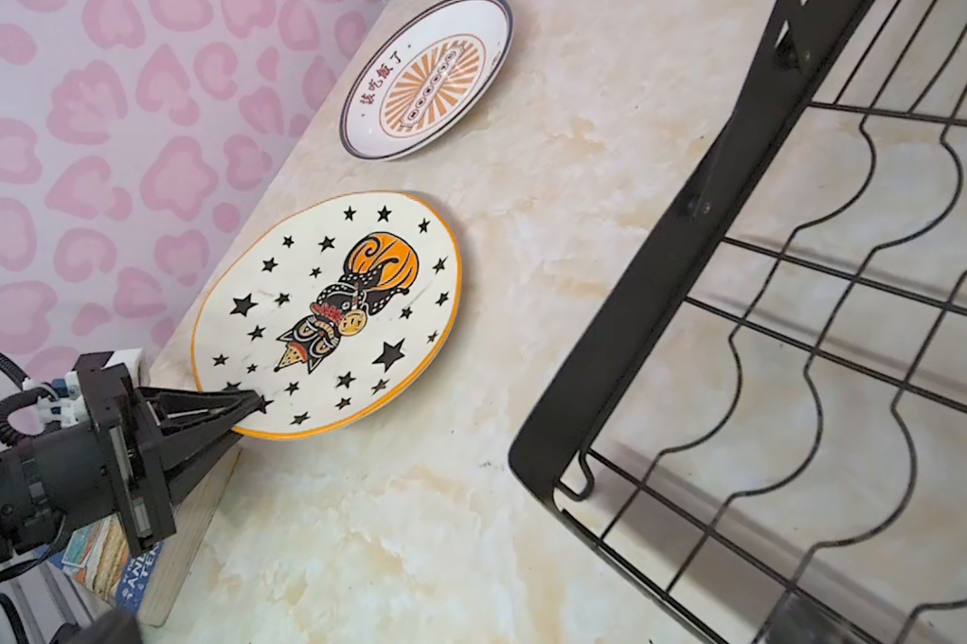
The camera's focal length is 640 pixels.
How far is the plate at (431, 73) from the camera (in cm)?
59.9
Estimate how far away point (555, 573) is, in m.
0.323
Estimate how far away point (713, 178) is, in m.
0.311
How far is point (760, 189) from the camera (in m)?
0.367
